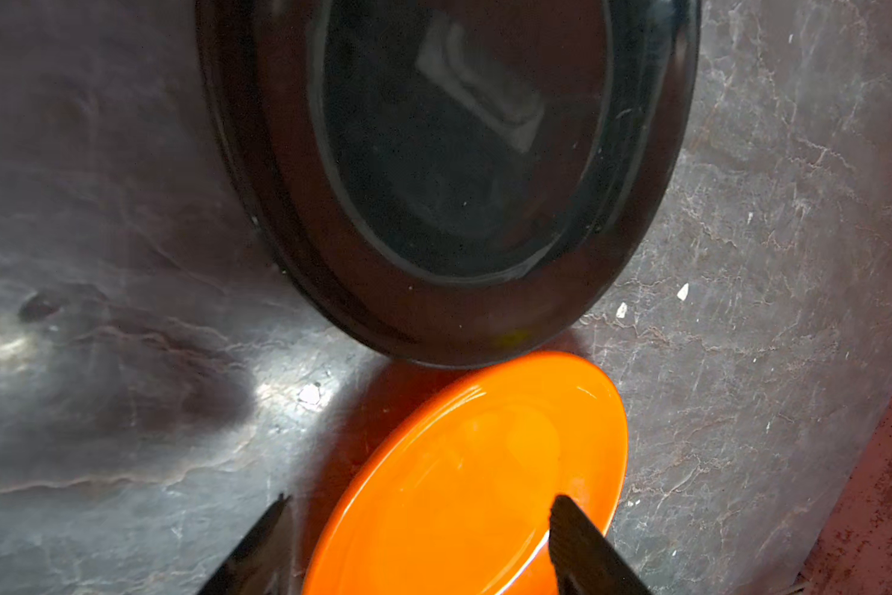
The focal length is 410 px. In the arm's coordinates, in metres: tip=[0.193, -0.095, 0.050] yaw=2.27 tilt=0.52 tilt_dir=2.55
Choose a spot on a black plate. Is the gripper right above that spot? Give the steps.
Black plate: at (448, 82)
Where the gripper would land: (373, 452)
Offset right in the picture ~ 0.029 m
Offset up in the picture ~ 0.092 m
Picture right, in the arm's axes = (cos(yaw), sin(yaw)) = (cos(2.27), sin(2.27)) = (-0.644, 0.765)
Picture up, in the arm's axes = (-sin(yaw), cos(yaw)) = (-0.765, -0.644)
Move = offset right * picture right + offset up * picture up = 0.029 * (-0.644, 0.765) + 0.092 * (-0.765, -0.644) = (-0.089, -0.037) m
Goal = tip + move = (0.193, -0.095) + (-0.089, -0.037) = (0.104, -0.132) m
Distance to move = sqrt((-0.089)**2 + (-0.037)**2) = 0.096 m
Lined up (within 0.02 m)? 0.096 >= 0.02, so no
